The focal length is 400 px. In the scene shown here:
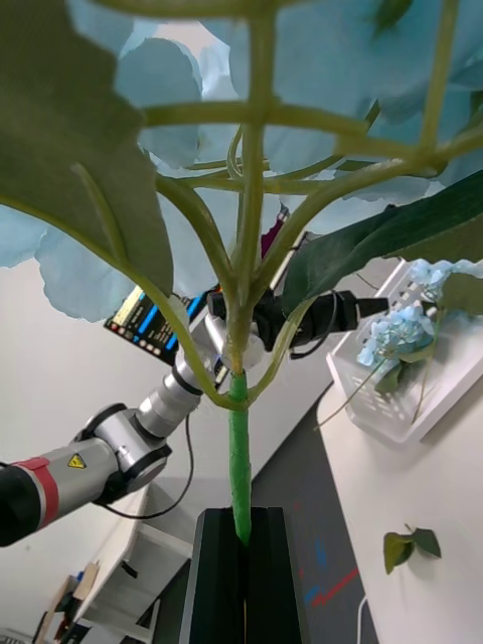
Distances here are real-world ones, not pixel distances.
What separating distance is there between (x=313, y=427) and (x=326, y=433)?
5.699ft

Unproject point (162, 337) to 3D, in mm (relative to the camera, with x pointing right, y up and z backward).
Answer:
(-358, -69, -1920)

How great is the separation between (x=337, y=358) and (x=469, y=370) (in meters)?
0.296

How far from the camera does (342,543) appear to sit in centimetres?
182.1

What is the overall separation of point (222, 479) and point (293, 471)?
656 mm

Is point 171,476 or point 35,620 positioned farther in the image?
point 35,620

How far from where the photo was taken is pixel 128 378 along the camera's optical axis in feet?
8.300

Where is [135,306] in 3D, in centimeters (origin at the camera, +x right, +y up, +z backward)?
(-47.1, 7.9, -184.7)

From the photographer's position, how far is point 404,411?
2.375 feet

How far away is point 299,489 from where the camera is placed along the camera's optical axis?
2.381 m

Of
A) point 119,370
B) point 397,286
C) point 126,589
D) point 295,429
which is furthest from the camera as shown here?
point 126,589

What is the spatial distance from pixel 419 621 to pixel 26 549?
11.628 feet

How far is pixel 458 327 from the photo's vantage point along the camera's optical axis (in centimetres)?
70.6

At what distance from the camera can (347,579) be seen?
5.522 ft

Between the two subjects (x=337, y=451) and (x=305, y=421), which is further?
(x=305, y=421)

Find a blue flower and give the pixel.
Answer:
(191, 90)

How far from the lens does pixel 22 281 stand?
90.67 inches

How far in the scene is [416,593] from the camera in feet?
1.744
